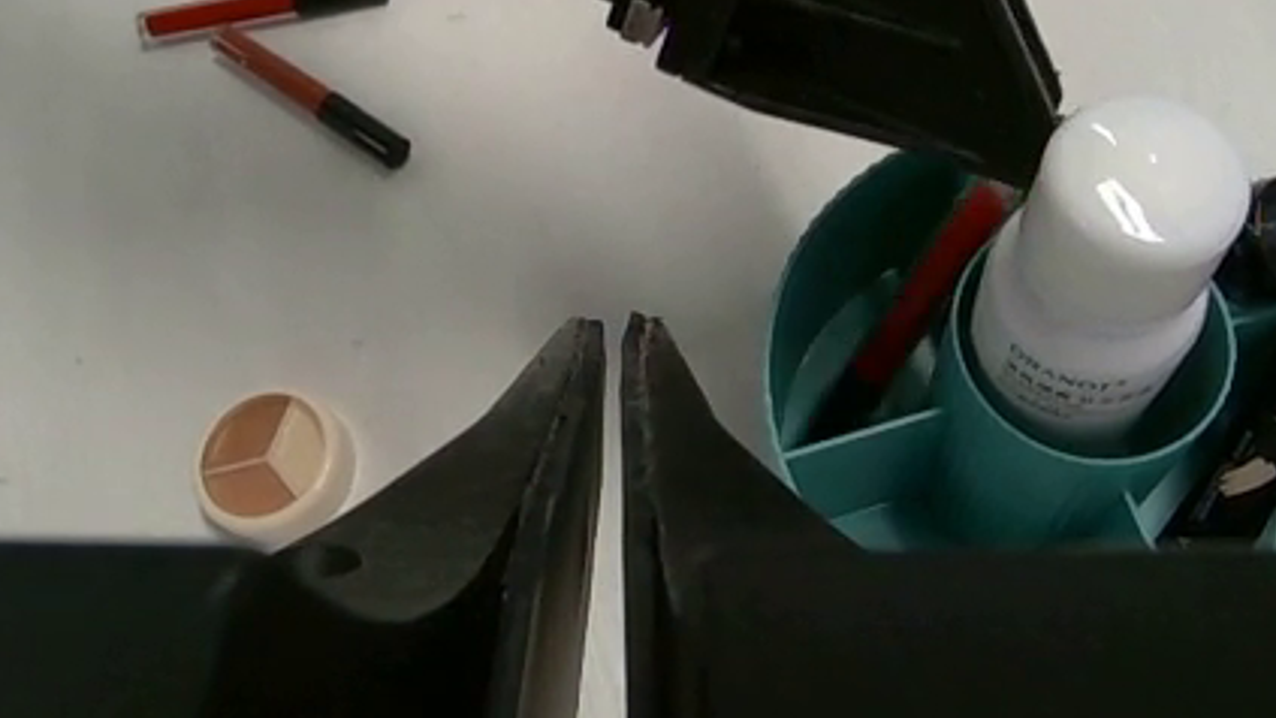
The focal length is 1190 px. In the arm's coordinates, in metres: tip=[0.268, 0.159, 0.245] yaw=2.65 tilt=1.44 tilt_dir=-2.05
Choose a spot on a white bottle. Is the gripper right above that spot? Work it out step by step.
White bottle: at (1090, 312)
Spot straight below the gripper: (703, 688)
Gap right in the image ≈ 0.081 m
Gap up in the image ≈ 0.037 m
Image right, in the arm's axes = (cos(yaw), sin(yaw)) = (cos(2.65), sin(2.65)) = (-0.882, 0.472)
Image up, in the arm's axes = (-sin(yaw), cos(yaw)) = (-0.472, -0.882)
Move = gap right × image right + gap up × image up = 0.081 × (-0.882, 0.472) + 0.037 × (-0.472, -0.882) = (-0.089, 0.006) m
New position = tip + move = (0.268, 0.159) + (-0.089, 0.006) = (0.179, 0.165) m
Length of the move = √((-0.089)² + 0.006²) = 0.089 m
Lined up (within 0.02 m)? 0.089 ≥ 0.02, so no
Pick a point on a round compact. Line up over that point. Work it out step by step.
Round compact: at (279, 457)
Spot straight below the gripper: (703, 688)
Gap right in the image ≈ -0.134 m
Gap up in the image ≈ 0.068 m
Image right, in the arm's axes = (cos(yaw), sin(yaw)) = (cos(2.65), sin(2.65)) = (-0.882, 0.472)
Image up, in the arm's axes = (-sin(yaw), cos(yaw)) = (-0.472, -0.882)
Move = gap right × image right + gap up × image up = -0.134 × (-0.882, 0.472) + 0.068 × (-0.472, -0.882) = (0.086, -0.123) m
New position = tip + move = (0.268, 0.159) + (0.086, -0.123) = (0.354, 0.036) m
Length of the move = √(0.086² + (-0.123)²) = 0.150 m
Lined up already (within 0.02 m)? 0.150 ≥ 0.02, so no
